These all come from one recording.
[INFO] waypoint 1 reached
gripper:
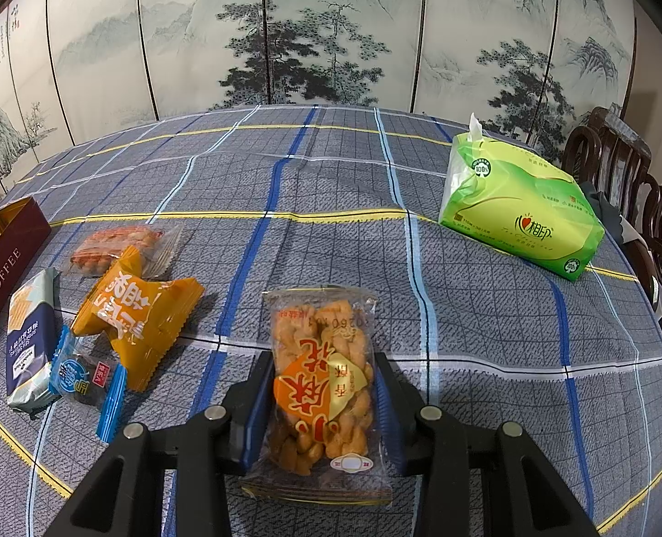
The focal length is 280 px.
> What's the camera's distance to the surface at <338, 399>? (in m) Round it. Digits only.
0.09
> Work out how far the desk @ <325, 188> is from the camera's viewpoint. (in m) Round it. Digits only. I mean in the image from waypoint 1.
0.21
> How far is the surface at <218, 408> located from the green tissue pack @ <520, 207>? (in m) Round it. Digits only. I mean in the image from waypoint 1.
0.21
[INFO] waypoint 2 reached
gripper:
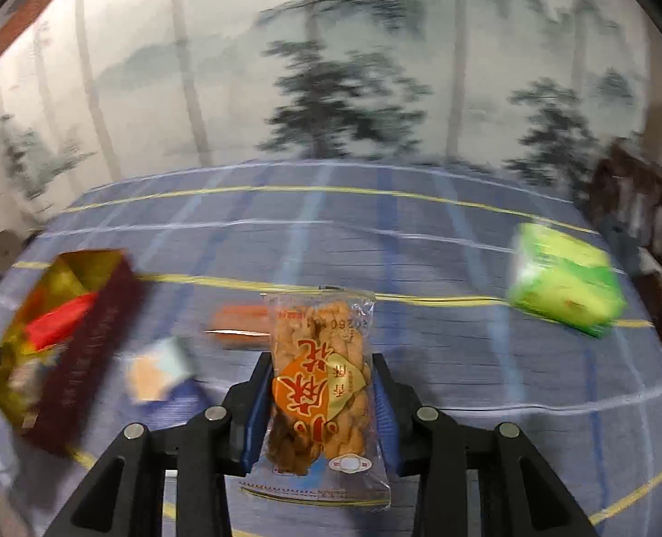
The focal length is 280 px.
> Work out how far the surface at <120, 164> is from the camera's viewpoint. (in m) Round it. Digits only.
0.99
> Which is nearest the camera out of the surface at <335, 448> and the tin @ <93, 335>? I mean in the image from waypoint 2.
surface at <335, 448>
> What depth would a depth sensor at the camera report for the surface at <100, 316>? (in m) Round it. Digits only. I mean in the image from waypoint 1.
0.10
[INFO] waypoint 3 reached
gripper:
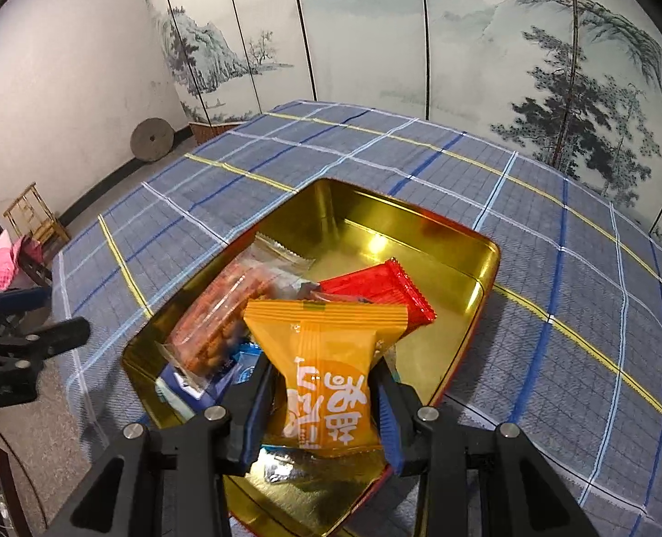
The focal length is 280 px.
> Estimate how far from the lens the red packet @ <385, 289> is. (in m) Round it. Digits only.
0.20
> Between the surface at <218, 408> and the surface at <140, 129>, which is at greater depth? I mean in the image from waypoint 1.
surface at <140, 129>
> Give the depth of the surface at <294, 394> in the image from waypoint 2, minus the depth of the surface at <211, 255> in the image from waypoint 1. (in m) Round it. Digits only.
-0.08
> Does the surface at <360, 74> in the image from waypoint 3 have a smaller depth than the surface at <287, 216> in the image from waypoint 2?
No
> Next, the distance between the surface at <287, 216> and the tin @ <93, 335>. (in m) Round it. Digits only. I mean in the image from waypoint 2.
0.28
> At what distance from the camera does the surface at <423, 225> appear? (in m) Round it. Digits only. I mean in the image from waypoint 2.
0.35
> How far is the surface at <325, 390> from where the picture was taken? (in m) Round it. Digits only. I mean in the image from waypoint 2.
0.09
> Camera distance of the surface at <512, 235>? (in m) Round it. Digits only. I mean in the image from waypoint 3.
0.26
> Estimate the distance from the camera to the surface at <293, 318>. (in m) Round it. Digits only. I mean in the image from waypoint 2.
0.12
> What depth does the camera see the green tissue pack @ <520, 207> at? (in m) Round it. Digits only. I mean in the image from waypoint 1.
0.16
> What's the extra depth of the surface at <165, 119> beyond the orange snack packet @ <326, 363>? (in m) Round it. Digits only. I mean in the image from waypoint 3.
2.19
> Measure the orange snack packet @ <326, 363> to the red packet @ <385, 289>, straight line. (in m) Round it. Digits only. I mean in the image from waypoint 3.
0.12
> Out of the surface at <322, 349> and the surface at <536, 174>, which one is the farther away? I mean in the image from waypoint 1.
surface at <536, 174>
